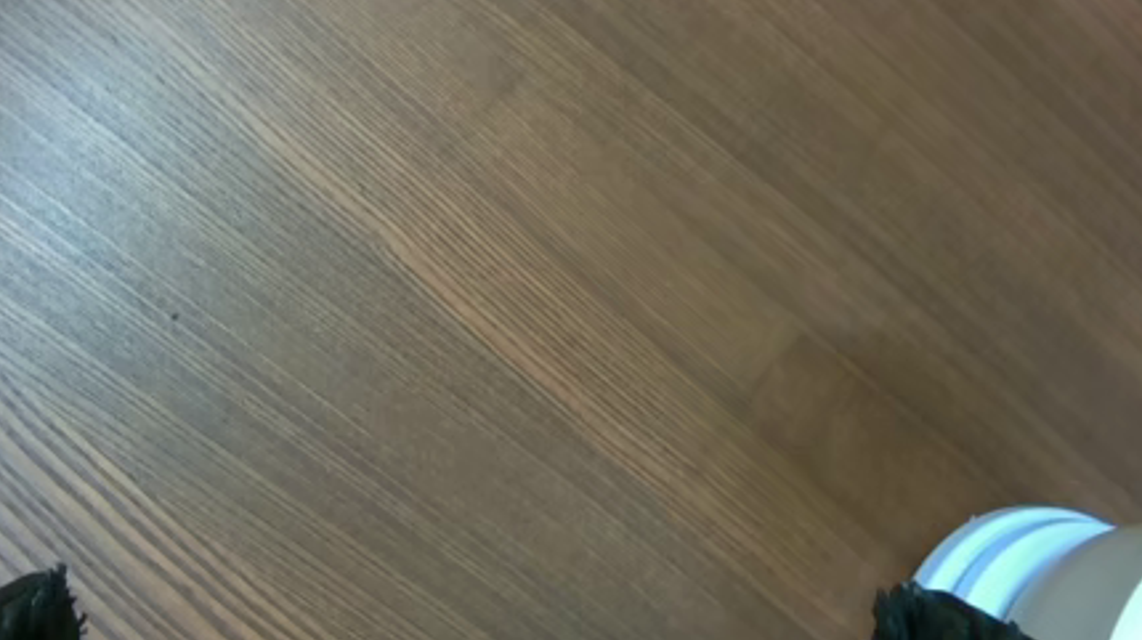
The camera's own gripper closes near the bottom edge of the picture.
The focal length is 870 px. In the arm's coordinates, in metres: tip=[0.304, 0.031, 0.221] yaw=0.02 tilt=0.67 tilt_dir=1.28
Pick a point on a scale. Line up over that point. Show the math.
Scale: at (1013, 543)
Going straight down, the gripper lands at: (346, 520)
Gap right in the picture ≈ 0.268 m
Gap up in the picture ≈ -0.010 m
Picture right, in the arm's axes = (cos(yaw), sin(yaw)) = (cos(0.02), sin(0.02)) = (1.000, 0.020)
Picture up, in the arm's axes = (-sin(yaw), cos(yaw)) = (-0.020, 1.000)
Move = gap right × picture right + gap up × picture up = 0.268 × (1.000, 0.020) + (-0.010) × (-0.020, 1.000) = (0.268, -0.005) m
New position = tip + move = (0.304, 0.031) + (0.268, -0.005) = (0.572, 0.026) m
Length of the move = √(0.268² + (-0.005)²) = 0.268 m
Lined up to begin with (within 0.02 m)? 0.268 ≥ 0.02, so no
